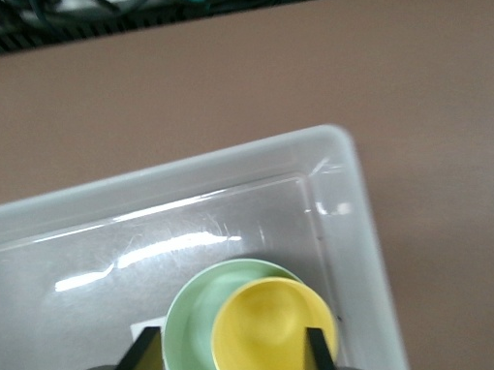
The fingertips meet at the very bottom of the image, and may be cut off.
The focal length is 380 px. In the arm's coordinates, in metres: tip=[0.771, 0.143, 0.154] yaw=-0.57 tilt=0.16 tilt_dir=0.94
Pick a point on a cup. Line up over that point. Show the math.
Cup: pixel (262, 321)
Spot straight below the gripper: (240, 318)
Offset right in the image ≈ 0.016 m
Offset up in the image ≈ -0.005 m
Image right, in the arm's axes = (cos(yaw), sin(yaw)) = (cos(-0.57), sin(-0.57)) = (0.842, -0.540)
Image up, in the arm's axes = (-sin(yaw), cos(yaw)) = (0.540, 0.842)
Move = offset right * image right + offset up * image up = 0.016 * (0.842, -0.540) + (-0.005) * (0.540, 0.842) = (0.011, -0.013) m
Target = tip + move = (0.771, 0.143) + (0.011, -0.013) = (0.782, 0.130) m
Length of the move = sqrt(0.011^2 + (-0.013)^2) = 0.017 m
Lined up already (within 0.02 m)? 0.017 < 0.02, so yes
